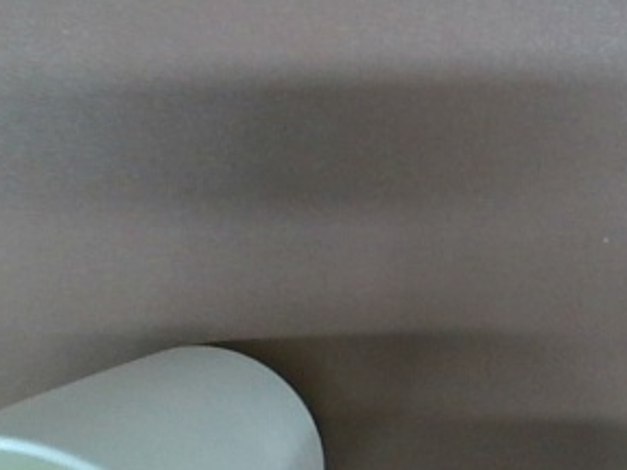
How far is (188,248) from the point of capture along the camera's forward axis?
20.3 centimetres

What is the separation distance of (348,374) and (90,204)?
7.2 cm

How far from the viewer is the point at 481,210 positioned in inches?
7.24

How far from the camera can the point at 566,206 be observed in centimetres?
17.9

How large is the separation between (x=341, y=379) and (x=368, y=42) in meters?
0.077

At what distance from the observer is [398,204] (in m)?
0.189

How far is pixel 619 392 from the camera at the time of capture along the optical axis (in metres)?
0.182

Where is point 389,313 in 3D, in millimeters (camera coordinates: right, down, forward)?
(18, 18, 193)

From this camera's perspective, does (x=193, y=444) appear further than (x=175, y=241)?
No

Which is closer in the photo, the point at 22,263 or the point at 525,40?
the point at 525,40

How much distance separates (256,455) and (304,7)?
0.095 meters

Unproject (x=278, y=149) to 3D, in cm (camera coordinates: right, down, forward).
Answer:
(-0.7, -1.9, 19.4)

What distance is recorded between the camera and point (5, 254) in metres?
0.216

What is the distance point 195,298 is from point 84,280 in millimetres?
27

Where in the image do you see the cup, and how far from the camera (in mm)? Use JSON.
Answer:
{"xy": [180, 468], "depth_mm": 136}

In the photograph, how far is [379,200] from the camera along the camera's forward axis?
7.47 inches

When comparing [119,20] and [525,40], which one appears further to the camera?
[119,20]

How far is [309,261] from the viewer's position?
0.644ft
